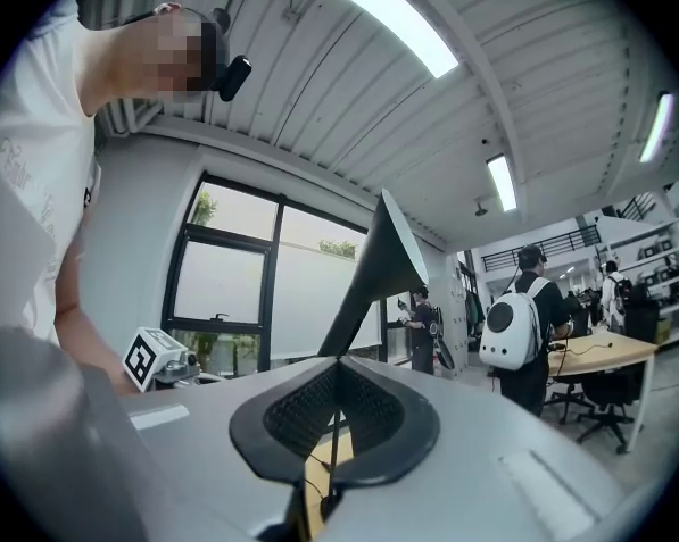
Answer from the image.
Am I right that the spot at (214, 252) is closer to the camera than the cone at pixel (381, 271), or not? Return a boolean.
=> false
From the camera's point of view, is the spot at (406, 348) more than 4.3 metres away? Return a boolean.
=> false
Tell me if the spot at (248, 210) is farther away than the spot at (365, 322). Return a boolean.
=> false
Distance of the spot at (220, 217) from the lens, in m?
=> 1.51
